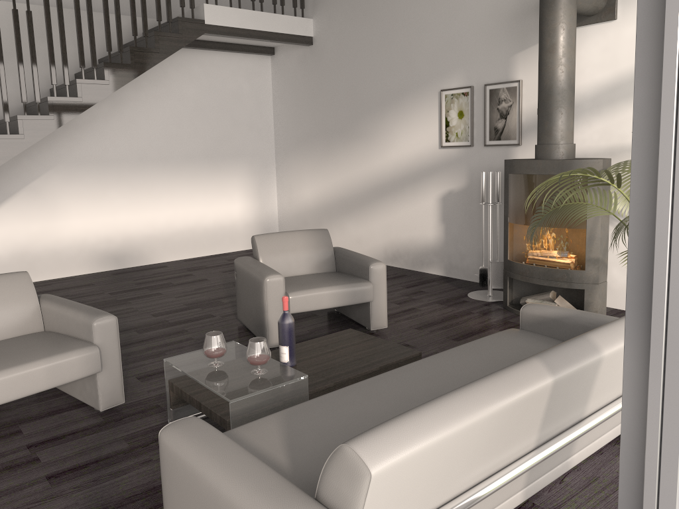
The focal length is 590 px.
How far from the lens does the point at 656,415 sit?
135 centimetres

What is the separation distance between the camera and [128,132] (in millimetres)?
7075

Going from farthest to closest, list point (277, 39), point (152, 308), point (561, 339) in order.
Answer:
point (277, 39) > point (152, 308) > point (561, 339)

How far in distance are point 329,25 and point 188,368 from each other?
5433mm

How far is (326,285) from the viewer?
4118mm

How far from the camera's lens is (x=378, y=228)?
692cm

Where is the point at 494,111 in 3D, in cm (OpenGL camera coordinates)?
(144, 112, -548)

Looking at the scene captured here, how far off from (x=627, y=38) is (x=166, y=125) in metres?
5.23

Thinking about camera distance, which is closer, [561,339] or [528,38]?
[561,339]

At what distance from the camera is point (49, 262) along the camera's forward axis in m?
6.64

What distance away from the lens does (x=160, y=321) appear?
4862 mm

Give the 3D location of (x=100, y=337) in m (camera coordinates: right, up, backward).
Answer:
(-1.25, -0.55, -3.06)

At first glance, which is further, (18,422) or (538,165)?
(538,165)

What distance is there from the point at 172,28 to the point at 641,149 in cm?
604

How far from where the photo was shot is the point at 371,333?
4362 mm

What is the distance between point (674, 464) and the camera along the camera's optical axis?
4.36ft

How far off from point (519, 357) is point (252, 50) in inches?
252

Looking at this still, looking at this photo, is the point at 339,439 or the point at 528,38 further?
the point at 528,38

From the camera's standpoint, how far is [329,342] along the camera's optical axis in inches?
135

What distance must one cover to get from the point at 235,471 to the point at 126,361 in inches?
105

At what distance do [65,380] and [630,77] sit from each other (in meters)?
4.38

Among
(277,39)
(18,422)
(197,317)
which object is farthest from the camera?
(277,39)

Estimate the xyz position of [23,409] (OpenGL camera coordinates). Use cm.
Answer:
(-173, -98, -323)
